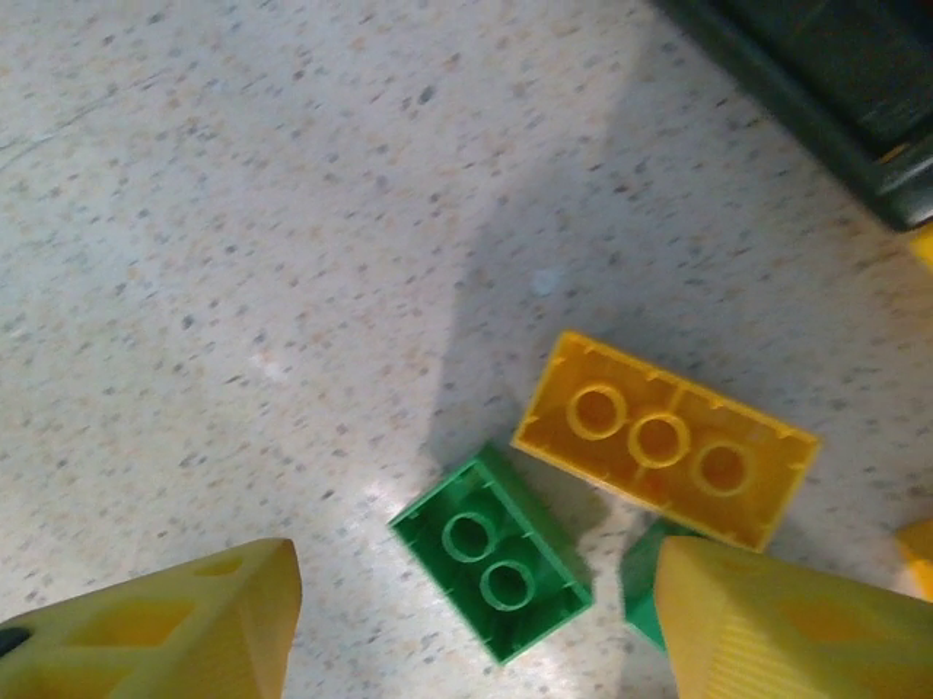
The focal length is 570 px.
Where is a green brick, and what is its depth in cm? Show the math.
Location: (493, 557)
Endpoints: (440, 483), (556, 629)
Span in pixels = √((556 - 440)² + (629 - 483)²) = 186 px
Real span ≈ 4.7 cm
Distance = focal length × real span / span in pixels = 570 × 4.7 / 186 = 14.4 cm
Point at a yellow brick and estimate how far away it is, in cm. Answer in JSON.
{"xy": [664, 437], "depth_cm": 14.0}
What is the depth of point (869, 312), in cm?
14.4
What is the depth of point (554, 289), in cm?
16.1
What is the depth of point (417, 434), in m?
0.17
